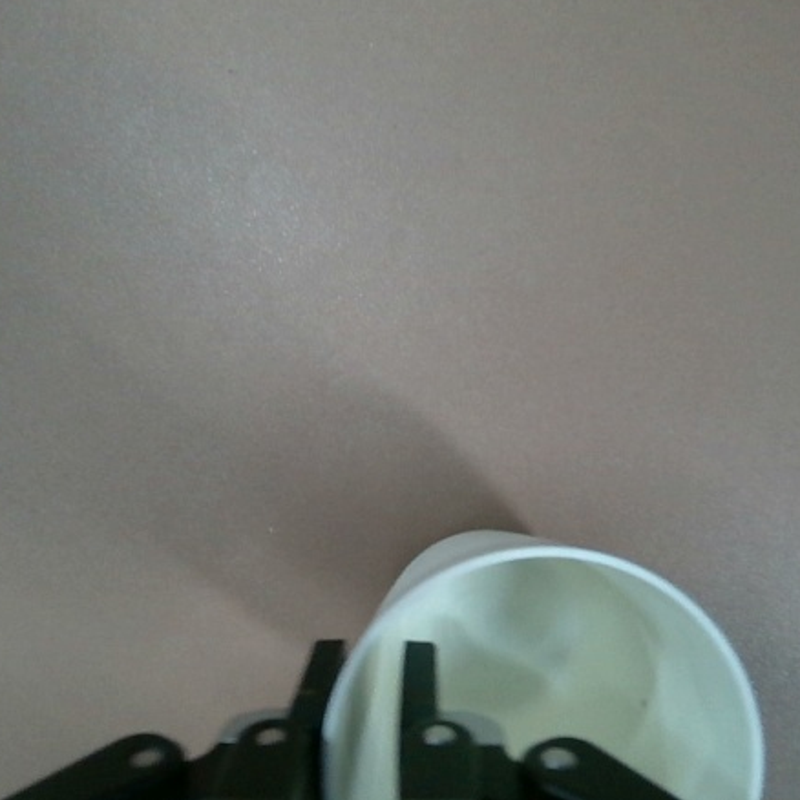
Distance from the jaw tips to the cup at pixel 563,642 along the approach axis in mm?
31 millimetres.
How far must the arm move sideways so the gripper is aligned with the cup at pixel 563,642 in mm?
Right: 51 millimetres.
